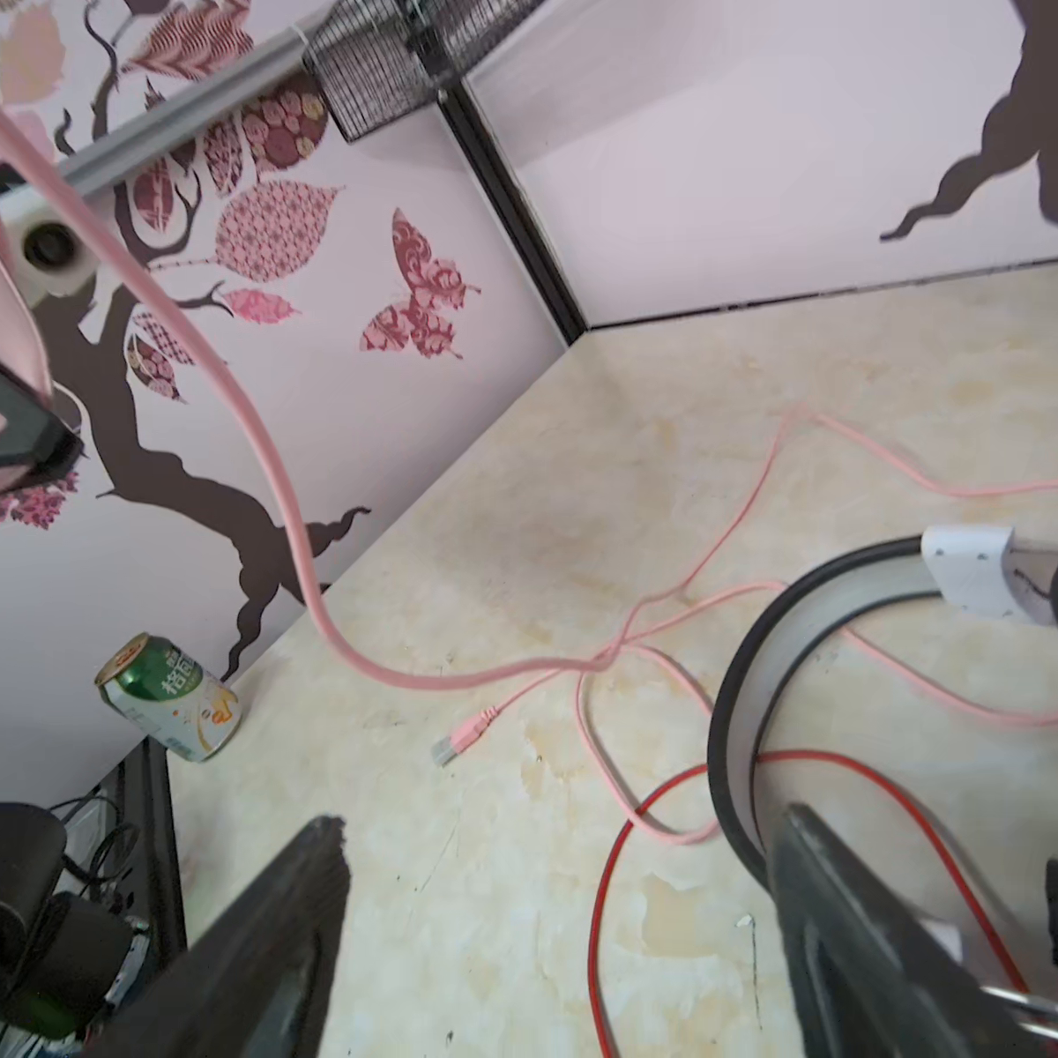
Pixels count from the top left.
<question>Actual length of the green drink can, please.</question>
<answer>Roughly 0.12m.</answer>
